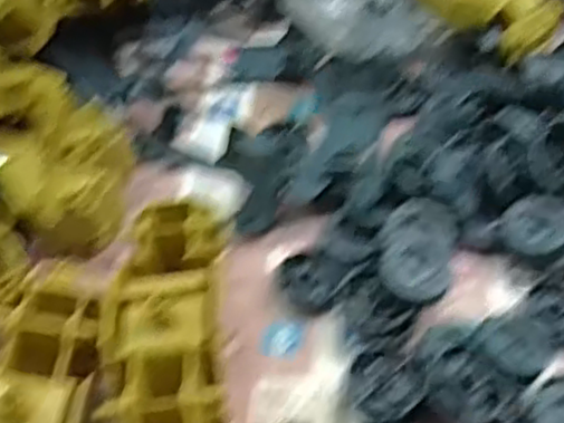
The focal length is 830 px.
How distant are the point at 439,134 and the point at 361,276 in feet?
0.437

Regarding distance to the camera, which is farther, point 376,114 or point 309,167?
point 376,114

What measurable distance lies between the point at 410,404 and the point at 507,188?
0.153m

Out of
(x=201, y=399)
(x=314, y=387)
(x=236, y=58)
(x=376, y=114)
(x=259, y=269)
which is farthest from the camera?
(x=236, y=58)

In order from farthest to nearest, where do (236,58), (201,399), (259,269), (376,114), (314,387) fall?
(236,58)
(376,114)
(259,269)
(314,387)
(201,399)

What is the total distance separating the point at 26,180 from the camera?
49.9 cm

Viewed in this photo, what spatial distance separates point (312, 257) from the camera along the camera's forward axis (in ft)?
1.572

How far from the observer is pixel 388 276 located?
1.413 ft

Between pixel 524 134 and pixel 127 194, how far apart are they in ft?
0.841

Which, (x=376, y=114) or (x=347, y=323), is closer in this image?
(x=347, y=323)

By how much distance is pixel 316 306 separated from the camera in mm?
463

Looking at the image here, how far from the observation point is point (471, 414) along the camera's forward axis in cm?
39.7

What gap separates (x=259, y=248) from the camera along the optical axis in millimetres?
502

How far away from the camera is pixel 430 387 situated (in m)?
0.396

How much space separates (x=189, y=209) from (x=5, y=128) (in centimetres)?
14.5

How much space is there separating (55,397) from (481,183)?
0.861ft

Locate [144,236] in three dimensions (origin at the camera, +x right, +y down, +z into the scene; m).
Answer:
(-0.078, 0.014, 0.476)

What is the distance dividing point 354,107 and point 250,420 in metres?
0.228

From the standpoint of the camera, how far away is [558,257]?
463mm

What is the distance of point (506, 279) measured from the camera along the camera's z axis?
1.540ft

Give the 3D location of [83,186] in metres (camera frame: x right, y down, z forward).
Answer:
(-0.115, -0.014, 0.482)

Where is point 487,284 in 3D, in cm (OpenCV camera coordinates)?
(11.8, 4.2, 47.0)

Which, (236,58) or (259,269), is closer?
(259,269)
